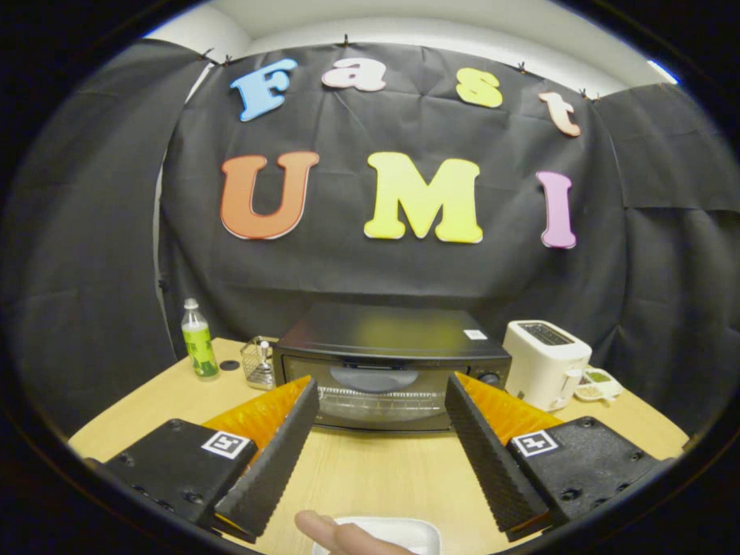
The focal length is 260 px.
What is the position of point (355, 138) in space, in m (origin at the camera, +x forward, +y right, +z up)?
(0.739, -0.052, 0.515)

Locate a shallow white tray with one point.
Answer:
(407, 534)

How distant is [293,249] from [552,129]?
111.0 cm

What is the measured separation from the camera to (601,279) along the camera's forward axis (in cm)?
69.4

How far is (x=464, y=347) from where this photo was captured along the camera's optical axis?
33.8 cm

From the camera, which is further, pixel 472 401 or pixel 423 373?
pixel 423 373

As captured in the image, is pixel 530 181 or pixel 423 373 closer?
pixel 423 373

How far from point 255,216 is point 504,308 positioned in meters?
0.83

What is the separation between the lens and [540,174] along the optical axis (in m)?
0.70

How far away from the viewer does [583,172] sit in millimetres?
677

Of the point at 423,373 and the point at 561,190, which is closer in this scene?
the point at 423,373

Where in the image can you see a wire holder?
(259,362)

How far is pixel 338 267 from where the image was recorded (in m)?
0.73

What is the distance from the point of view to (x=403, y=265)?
2.390 feet

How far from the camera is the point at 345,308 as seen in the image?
20.24 inches

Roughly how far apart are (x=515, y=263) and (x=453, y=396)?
720 millimetres

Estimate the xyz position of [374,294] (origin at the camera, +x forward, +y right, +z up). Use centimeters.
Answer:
(72.1, 1.1, -5.3)

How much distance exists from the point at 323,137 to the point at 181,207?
548mm

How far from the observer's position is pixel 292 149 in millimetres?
735
